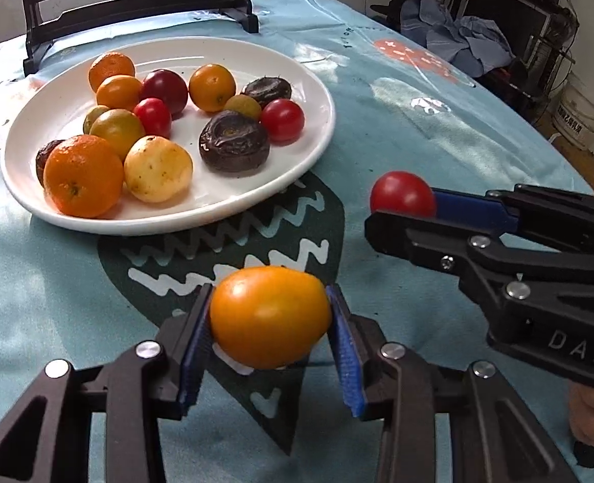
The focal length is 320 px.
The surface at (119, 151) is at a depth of 0.159m.
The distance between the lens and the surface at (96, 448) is 0.093m.
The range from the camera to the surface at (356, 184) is 0.212m.
